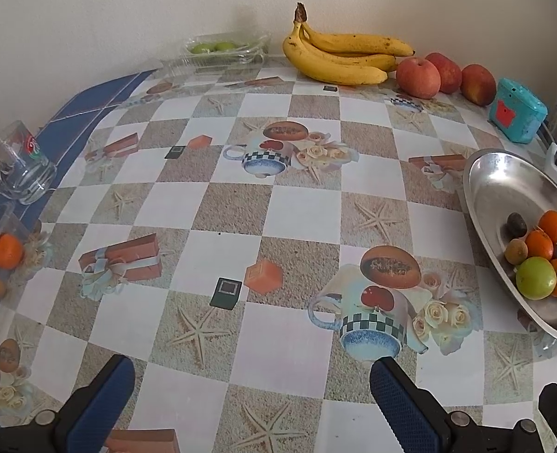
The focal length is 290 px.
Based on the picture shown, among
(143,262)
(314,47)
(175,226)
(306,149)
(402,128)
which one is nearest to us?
(143,262)

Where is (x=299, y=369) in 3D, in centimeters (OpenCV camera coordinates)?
(1.6, 9.7, 17.7)

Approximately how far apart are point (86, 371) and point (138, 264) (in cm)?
10.9

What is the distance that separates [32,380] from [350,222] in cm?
34.0

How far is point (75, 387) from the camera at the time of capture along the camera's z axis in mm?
165

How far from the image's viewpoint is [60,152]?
38.7 centimetres

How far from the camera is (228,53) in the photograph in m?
0.397

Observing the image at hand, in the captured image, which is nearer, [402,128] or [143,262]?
[143,262]

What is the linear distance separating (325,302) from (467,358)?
12.9 cm

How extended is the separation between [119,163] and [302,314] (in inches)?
11.90

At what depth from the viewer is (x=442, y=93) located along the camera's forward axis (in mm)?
413

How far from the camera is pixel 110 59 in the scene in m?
0.523

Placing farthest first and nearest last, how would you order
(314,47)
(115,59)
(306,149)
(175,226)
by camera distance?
1. (115,59)
2. (314,47)
3. (306,149)
4. (175,226)

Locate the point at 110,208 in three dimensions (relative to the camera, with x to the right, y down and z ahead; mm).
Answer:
(-187, -26, 282)

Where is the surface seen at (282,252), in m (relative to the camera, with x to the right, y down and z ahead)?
(0.003, 0.022, 0.235)

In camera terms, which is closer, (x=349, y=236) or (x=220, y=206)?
(x=349, y=236)

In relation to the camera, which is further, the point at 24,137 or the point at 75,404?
the point at 24,137

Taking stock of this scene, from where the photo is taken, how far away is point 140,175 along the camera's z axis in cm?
31.1

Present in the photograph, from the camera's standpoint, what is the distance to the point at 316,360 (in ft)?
0.593

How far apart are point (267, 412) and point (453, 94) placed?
0.568m

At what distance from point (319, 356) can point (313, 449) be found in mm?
66

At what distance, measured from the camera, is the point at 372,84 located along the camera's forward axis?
41.2cm

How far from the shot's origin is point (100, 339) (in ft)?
0.634
